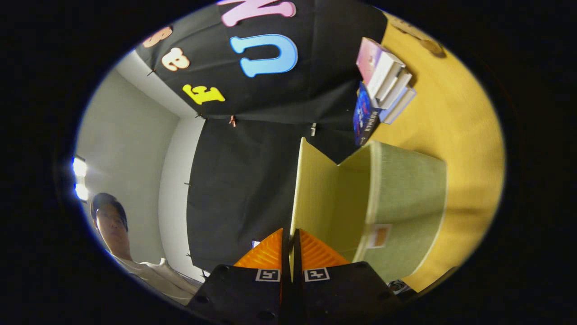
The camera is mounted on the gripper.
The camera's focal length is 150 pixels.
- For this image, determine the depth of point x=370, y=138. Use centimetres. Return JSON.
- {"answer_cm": 50.9}
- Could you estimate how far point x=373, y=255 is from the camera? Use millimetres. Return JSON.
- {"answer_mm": 138}
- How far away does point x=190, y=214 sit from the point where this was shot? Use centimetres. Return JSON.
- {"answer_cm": 109.2}
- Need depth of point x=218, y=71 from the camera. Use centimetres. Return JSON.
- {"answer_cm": 60.1}
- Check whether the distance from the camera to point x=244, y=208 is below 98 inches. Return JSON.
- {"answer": true}
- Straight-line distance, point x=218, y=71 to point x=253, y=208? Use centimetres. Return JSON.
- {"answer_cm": 108.4}
